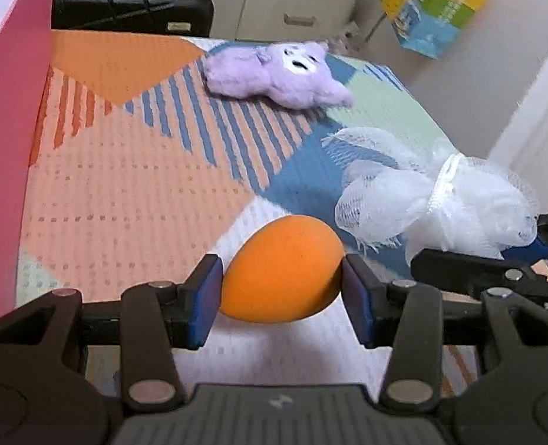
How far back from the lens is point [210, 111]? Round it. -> 0.31 meters.
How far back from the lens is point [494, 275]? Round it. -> 0.16 meters.
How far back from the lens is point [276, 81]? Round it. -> 0.31 meters.
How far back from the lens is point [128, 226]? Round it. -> 0.22 meters.
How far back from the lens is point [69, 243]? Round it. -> 0.20 meters.
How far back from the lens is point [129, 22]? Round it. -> 0.75 meters.
